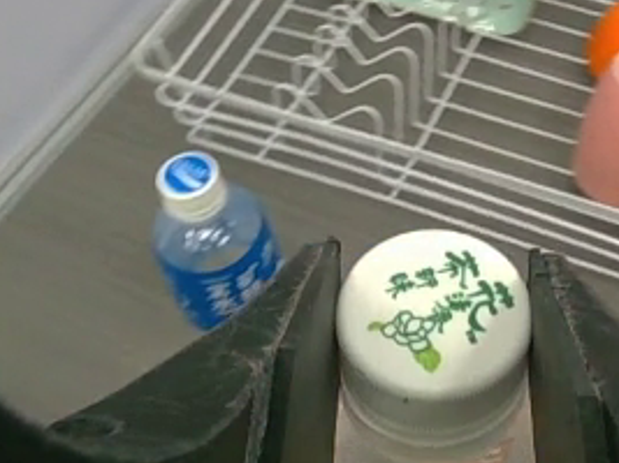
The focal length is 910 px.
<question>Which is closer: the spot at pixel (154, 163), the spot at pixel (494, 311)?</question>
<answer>The spot at pixel (494, 311) is in front.</answer>
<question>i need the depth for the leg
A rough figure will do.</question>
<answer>I don't see a leg.</answer>
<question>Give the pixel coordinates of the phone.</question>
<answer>I can't see the phone here.</answer>
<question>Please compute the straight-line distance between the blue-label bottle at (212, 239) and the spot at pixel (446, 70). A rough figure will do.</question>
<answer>335 mm or so.</answer>
